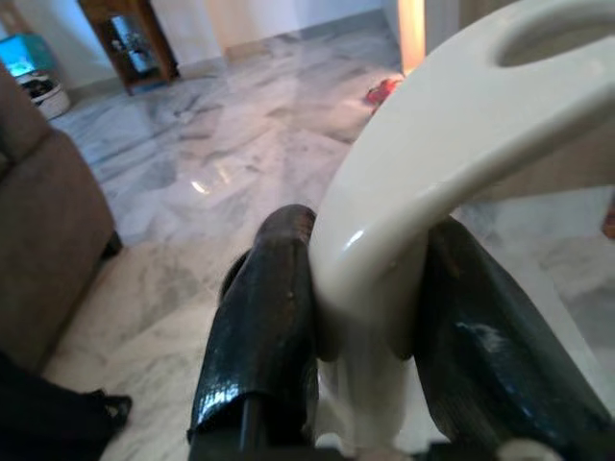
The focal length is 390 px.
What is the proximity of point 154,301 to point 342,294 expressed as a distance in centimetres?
120.9

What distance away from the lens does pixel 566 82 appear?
0.227ft

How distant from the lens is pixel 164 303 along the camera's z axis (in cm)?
114.3

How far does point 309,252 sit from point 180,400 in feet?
3.196

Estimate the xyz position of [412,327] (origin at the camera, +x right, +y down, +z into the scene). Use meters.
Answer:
(0.019, 0.018, 0.069)

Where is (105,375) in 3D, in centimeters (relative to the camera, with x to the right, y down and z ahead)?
(-51.9, 39.1, 100.3)

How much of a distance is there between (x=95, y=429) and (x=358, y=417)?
3.277 feet

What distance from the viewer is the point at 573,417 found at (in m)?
0.073

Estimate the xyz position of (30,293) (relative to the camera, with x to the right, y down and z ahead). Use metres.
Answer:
(-0.666, 0.169, 0.941)

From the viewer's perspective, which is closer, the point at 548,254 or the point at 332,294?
the point at 332,294

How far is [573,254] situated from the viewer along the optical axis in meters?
0.944

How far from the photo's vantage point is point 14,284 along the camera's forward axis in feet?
2.956

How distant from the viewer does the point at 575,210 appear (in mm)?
1033

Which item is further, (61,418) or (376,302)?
(61,418)

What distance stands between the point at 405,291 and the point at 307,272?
0.055ft

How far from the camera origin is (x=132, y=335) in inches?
42.44

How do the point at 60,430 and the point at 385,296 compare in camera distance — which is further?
the point at 60,430

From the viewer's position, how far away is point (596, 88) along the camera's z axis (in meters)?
0.066

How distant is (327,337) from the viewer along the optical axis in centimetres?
7.0

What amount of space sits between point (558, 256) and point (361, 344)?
106.7 centimetres

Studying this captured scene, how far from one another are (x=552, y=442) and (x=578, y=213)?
116.8cm
